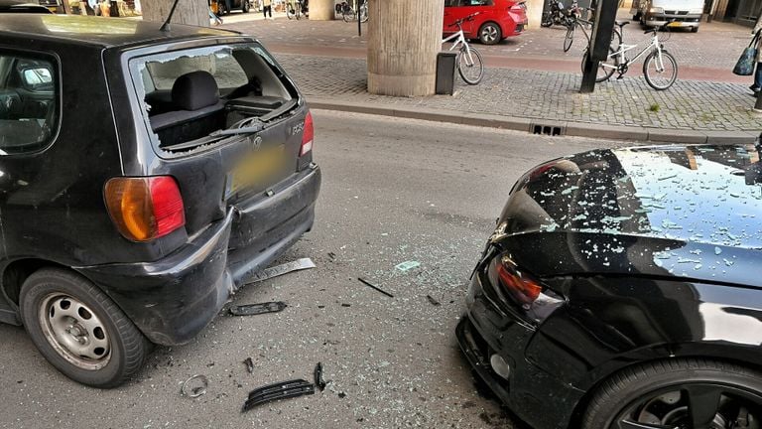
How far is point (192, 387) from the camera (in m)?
2.680
